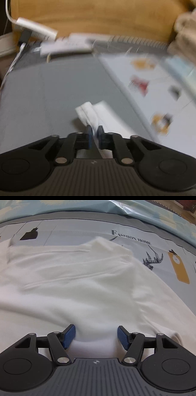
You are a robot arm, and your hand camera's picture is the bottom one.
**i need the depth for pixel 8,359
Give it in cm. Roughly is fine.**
4 cm

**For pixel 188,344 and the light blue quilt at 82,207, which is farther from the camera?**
The light blue quilt at 82,207

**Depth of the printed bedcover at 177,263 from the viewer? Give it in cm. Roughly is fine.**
27 cm

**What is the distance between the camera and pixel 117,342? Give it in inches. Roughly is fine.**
6 in

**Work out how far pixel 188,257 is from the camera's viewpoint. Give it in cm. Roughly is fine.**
31 cm

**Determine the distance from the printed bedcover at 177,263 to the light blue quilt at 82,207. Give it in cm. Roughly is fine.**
37 cm

